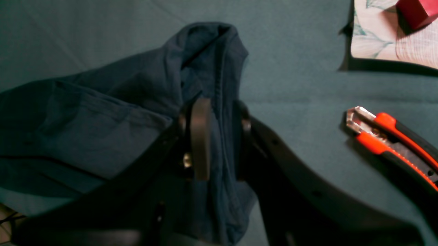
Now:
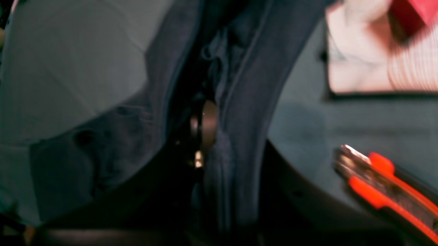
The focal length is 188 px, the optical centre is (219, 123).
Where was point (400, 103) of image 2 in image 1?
[399, 77]
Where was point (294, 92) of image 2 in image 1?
[317, 57]
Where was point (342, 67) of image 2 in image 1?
[361, 40]
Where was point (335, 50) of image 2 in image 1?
[358, 25]
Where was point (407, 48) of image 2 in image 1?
[408, 35]
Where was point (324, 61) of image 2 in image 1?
[348, 34]
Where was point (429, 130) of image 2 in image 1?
[417, 100]
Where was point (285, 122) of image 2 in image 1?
[307, 83]
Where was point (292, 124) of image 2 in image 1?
[313, 85]
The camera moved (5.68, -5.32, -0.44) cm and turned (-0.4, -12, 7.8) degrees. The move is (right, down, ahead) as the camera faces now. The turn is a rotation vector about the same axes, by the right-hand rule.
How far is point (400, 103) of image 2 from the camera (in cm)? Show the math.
Match in image 1: (399, 77)
Lens distortion: small
With the camera's turn undone = (399, 77) rotated by (0.4, 12, -7.8) degrees = (484, 29)
Shift in x = 484 - 400 = 84 px
Pixels from centre = 484 - 219 = 265 px
Depth = (focal length · move right - pixels from centre · move ahead) / shift = (188 · 5.68 - 265 · (-0.44)) / 84 = (1067.84 - (-116.6)) / 84 = 1184.44 / 84 = 14.1 cm
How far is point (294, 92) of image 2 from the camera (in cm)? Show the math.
Match in image 1: (317, 57)
Lens distortion: small
With the camera's turn undone = (317, 57) rotated by (0.4, 12, -7.8) degrees = (362, 28)
Shift in x = 362 - 294 = 68 px
Pixels from centre = 362 - 219 = 143 px
Depth = (focal length · move right - pixels from centre · move ahead) / shift = (188 · 5.68 - 143 · (-0.44)) / 68 = (1067.84 - (-62.92)) / 68 = 1130.76 / 68 = 16.6 cm
